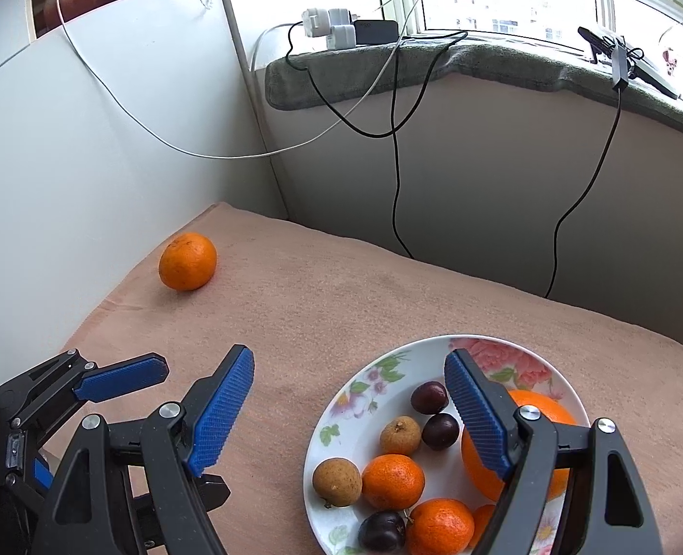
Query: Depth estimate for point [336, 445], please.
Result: approximately 16.2 cm
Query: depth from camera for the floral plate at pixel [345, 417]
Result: approximately 17.2 cm
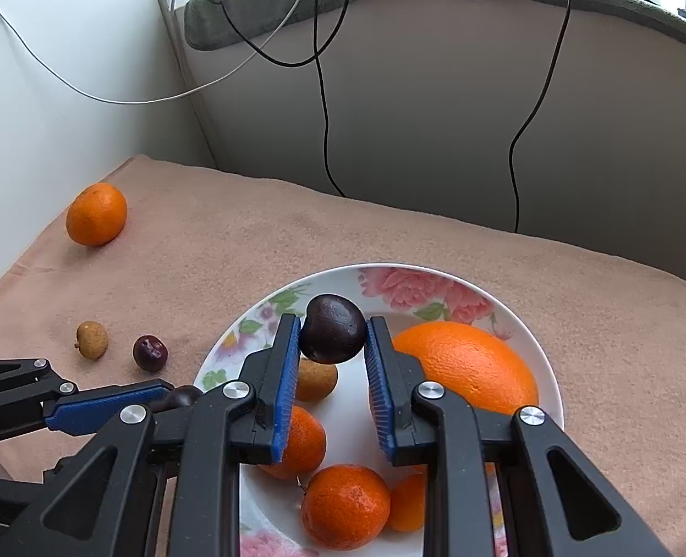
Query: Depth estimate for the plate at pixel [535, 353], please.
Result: approximately 14.4 cm
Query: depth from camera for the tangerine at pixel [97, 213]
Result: approximately 26.5 cm
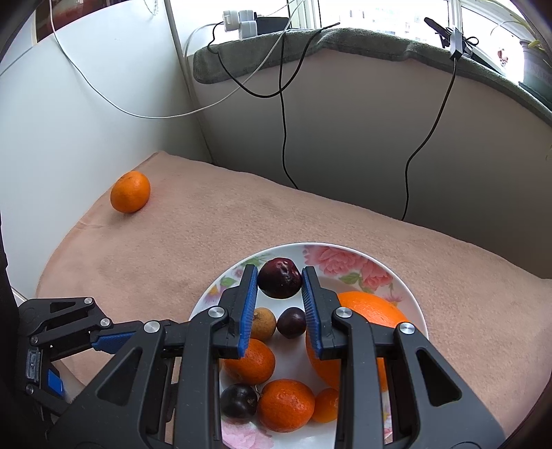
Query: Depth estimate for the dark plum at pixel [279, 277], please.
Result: approximately 10.9 cm
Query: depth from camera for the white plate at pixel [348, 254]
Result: approximately 16.3 cm
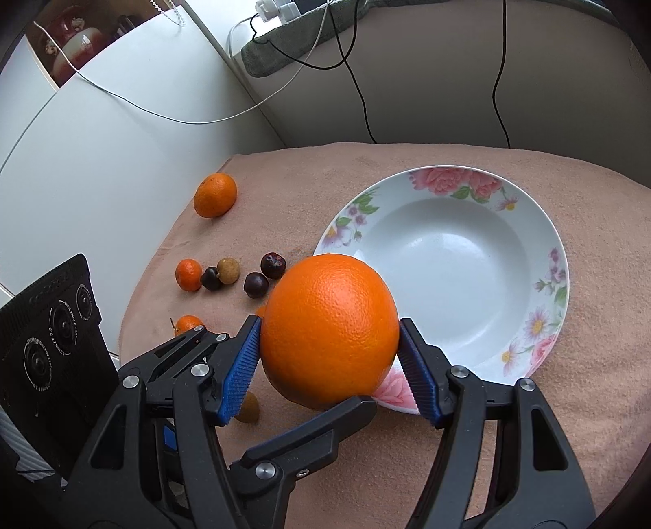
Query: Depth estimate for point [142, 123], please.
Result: approximately 30.7 cm
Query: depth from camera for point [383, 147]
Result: approximately 27.6 cm
